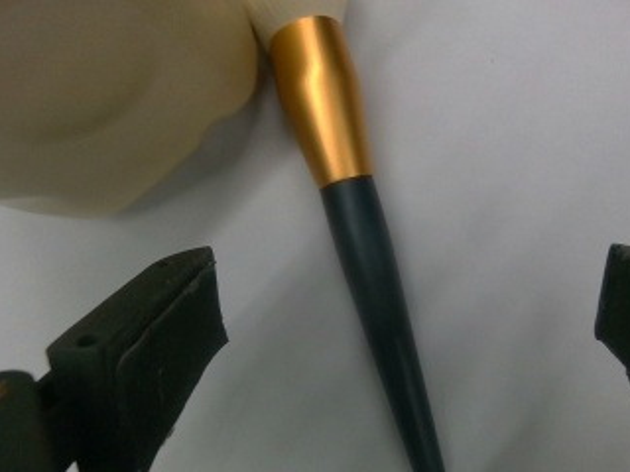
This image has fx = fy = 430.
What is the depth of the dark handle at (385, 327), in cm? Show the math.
Physical size ≈ 1.3 cm
Edge pixels: (366, 333), (408, 321)
Apparent size = √((408 - 366)² + (333 - 321)²) = 44 px
Depth = focal length · physical size / apparent size = 430 · 1.3 / 44 = 12.7 cm
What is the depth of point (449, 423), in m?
0.134
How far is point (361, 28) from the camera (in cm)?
14.7
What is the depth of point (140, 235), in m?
0.138
